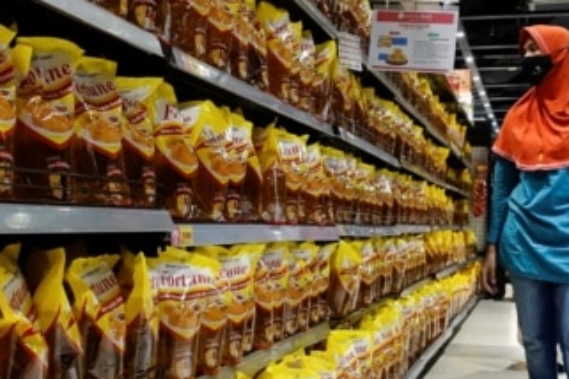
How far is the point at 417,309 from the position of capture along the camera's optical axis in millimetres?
3924

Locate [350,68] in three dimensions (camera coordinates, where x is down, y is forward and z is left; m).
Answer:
(-0.51, 3.11, -0.28)

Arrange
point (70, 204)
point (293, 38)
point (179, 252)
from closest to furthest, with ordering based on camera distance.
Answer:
point (70, 204) < point (179, 252) < point (293, 38)

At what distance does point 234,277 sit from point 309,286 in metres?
0.65

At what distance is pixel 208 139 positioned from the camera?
1.87 meters

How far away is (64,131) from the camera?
4.39 feet

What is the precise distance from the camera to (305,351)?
8.97 feet

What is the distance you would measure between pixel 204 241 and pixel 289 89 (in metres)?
0.86

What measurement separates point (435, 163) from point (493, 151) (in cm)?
264

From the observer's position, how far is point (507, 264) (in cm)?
289

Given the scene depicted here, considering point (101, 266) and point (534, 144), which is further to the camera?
point (534, 144)

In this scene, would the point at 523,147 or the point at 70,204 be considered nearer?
the point at 70,204

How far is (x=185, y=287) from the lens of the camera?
1.65 meters

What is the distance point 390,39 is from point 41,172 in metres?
2.48

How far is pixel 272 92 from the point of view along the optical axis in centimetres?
237

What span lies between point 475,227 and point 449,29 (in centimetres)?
637

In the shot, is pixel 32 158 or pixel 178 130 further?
pixel 178 130

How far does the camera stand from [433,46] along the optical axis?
3.32 meters

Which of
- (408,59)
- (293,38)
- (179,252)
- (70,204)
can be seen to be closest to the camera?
(70,204)

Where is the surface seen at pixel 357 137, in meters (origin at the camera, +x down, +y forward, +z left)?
(-0.23, 3.24, -0.32)

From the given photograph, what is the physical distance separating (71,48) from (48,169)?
0.24 metres

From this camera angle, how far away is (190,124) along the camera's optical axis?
1.83 metres

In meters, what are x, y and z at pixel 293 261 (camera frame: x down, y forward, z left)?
(0.23, 2.37, -0.03)
